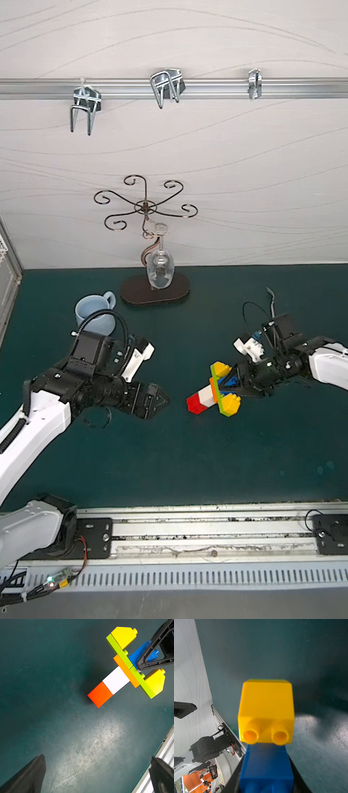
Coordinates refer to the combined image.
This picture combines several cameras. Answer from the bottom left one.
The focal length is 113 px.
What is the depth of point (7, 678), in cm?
18.4
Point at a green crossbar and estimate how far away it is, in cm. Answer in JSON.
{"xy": [119, 649], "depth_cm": 18.1}
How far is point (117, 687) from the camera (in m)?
0.203
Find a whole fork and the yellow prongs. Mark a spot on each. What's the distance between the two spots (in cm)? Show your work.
Whole fork: at (116, 679), depth ≈ 20.0 cm
Yellow prongs: at (124, 636), depth ≈ 17.9 cm
Difference in the image plane ≈ 6.0 cm
Depth difference = 20.0 − 17.9 = 2.1 cm
Total distance = √(difference in the image plane² + depth difference²) = √(6.0² + 2.1²) = 6.4 cm
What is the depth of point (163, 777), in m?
0.082
